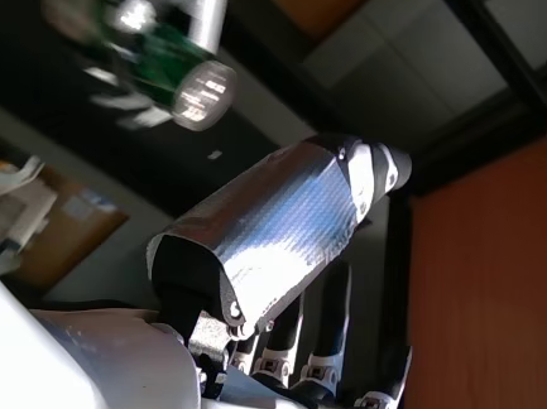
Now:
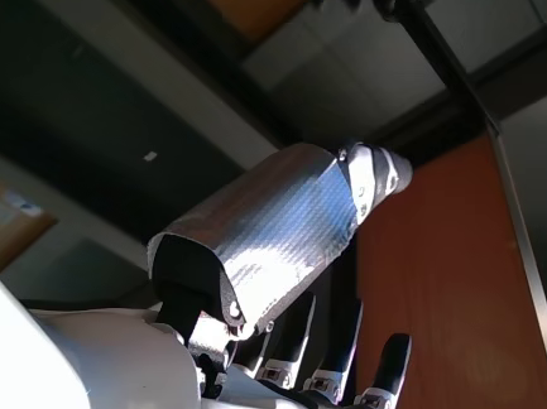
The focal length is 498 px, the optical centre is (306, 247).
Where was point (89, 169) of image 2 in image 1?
[157, 168]
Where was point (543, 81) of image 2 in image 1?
out of view
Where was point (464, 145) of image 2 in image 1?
[527, 145]
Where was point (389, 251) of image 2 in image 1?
[444, 257]
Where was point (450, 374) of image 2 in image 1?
[503, 392]
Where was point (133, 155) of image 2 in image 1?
[197, 154]
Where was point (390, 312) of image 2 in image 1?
[443, 321]
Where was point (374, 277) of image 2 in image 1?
[427, 283]
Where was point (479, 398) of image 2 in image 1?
out of view
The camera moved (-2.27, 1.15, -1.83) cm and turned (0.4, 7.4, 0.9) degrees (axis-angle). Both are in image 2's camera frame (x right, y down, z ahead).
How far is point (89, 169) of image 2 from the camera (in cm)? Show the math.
Same point in image 1: (157, 168)
Lens distortion: small
Corrected for the turn = (157, 168) rotated by (-0.4, -7.4, -0.9) degrees = (83, 171)
Shift in x = 83 - 89 = -6 px, too small to triangulate
Depth ≈ 278.1 cm
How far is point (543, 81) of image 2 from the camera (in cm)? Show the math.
Same point in image 1: out of view, so can't triangulate
Depth ≈ 201.9 cm
